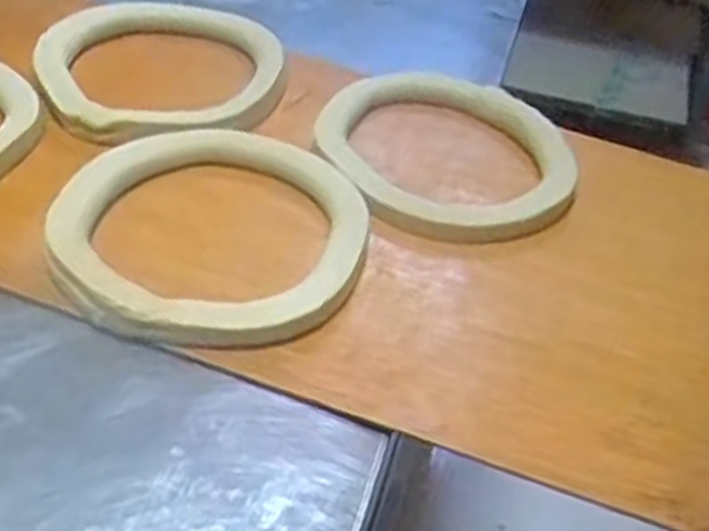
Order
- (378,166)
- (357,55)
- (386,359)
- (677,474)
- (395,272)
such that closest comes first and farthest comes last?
1. (677,474)
2. (386,359)
3. (395,272)
4. (378,166)
5. (357,55)

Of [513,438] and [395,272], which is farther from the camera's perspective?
[395,272]

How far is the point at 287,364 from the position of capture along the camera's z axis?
0.589m

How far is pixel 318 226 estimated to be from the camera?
70.6 cm

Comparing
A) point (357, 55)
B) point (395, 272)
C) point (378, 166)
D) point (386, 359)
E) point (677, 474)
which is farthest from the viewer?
point (357, 55)

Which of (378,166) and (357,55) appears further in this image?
(357,55)

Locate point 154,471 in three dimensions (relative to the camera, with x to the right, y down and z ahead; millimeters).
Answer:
(-117, 121, 526)

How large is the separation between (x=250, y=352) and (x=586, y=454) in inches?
8.87

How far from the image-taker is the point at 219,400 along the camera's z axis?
570 millimetres

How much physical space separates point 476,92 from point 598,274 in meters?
0.248

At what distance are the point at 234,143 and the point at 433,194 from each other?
17.5 centimetres

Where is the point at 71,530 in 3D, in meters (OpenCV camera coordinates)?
(-0.156, 0.147, 0.500)

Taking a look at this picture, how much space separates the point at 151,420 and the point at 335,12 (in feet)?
2.050

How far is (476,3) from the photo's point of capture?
107.1cm

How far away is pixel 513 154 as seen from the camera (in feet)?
2.593

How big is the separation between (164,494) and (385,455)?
133mm

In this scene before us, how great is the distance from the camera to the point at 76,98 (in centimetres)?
80.1

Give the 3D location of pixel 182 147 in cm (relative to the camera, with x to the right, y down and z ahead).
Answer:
(-14.1, -9.7, 73.7)

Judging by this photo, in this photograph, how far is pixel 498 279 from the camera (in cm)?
67.7

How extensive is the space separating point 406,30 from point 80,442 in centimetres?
64.0

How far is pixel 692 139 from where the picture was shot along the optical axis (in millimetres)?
2583

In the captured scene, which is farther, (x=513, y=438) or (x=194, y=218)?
(x=194, y=218)

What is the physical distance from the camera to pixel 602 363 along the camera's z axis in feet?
2.026
